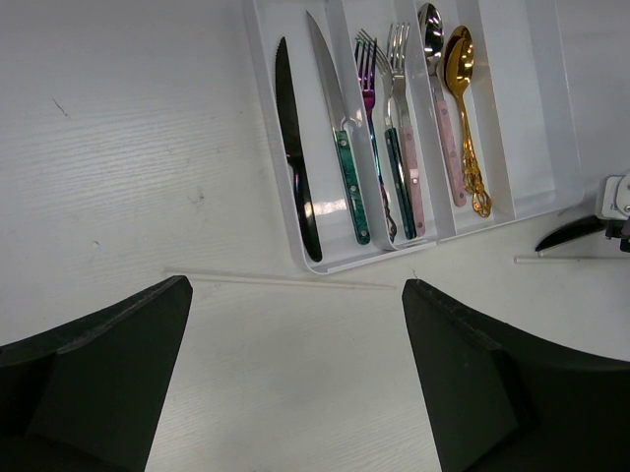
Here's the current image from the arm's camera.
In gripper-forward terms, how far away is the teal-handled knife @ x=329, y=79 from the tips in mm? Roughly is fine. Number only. 281
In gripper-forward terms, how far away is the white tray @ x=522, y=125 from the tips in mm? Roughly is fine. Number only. 315
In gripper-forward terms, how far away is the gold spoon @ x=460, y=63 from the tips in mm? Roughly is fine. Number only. 318
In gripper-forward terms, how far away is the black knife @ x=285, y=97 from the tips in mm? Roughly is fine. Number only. 255
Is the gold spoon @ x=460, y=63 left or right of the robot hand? right
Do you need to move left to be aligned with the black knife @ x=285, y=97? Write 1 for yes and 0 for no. 1
